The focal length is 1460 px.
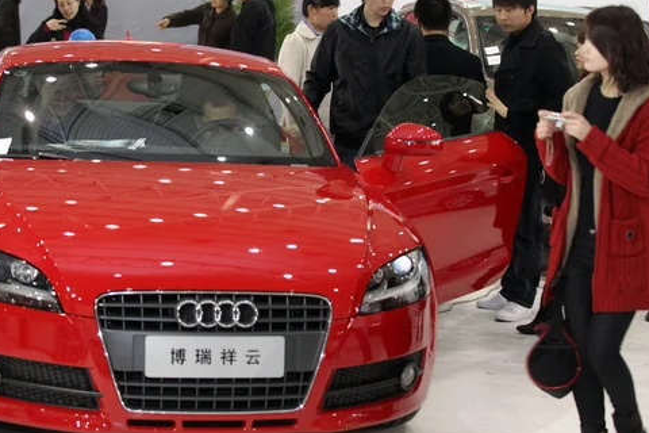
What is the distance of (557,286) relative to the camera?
174 inches

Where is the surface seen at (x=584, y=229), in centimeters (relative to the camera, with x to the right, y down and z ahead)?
(77, 4, 431)

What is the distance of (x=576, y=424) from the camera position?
5137 millimetres

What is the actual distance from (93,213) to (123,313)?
1.52ft

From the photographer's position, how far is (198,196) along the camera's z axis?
4578 mm

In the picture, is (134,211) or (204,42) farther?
(204,42)

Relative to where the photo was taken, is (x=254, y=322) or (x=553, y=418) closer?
(x=254, y=322)

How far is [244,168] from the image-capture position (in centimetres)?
500

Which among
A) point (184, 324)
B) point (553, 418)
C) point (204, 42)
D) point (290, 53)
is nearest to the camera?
point (184, 324)

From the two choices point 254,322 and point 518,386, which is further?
point 518,386

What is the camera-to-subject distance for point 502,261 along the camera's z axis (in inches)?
236

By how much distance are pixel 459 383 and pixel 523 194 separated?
1210mm

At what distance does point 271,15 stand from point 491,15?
7.54ft

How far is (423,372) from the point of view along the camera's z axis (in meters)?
4.44

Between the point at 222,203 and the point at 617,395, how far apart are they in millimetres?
1333

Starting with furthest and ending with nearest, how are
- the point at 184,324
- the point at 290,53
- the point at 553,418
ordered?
the point at 290,53 → the point at 553,418 → the point at 184,324

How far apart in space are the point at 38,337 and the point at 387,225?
119 centimetres

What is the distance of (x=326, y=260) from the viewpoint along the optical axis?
4.24 m

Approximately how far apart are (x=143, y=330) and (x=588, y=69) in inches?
58.6

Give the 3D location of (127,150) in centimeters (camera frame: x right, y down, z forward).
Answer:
(-69, -23, 507)

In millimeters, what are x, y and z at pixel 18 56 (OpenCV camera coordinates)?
(-1166, -610, 5527)

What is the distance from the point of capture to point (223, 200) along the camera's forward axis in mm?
4560

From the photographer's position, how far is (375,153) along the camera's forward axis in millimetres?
5859
